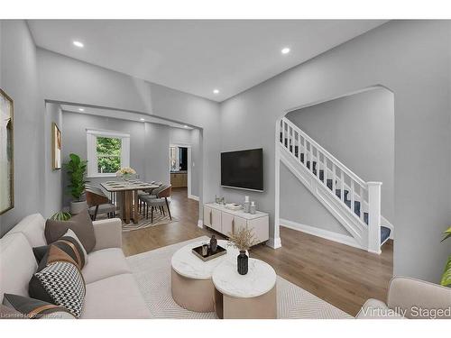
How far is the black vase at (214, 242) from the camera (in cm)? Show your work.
Endpoints: (213, 234), (213, 253)
Actual span ≈ 19.5 cm
Apparent span = 253 − 234 = 19 px
Focal length ≈ 190 px
Depth = focal length × actual span ÷ apparent span = 190 × 19.5 ÷ 19 = 195.0 cm
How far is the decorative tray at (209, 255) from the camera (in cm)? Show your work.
Endpoints: (192, 252), (226, 252)
Actual span ≈ 36.0 cm
Apparent span = 226 − 192 = 34 px
Depth = focal length × actual span ÷ apparent span = 190 × 36.0 ÷ 34 = 201.2 cm
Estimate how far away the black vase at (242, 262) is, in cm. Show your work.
Endpoints: (242, 250), (242, 275)
Actual span ≈ 20.5 cm
Apparent span = 275 − 250 = 25 px
Depth = focal length × actual span ÷ apparent span = 190 × 20.5 ÷ 25 = 155.8 cm
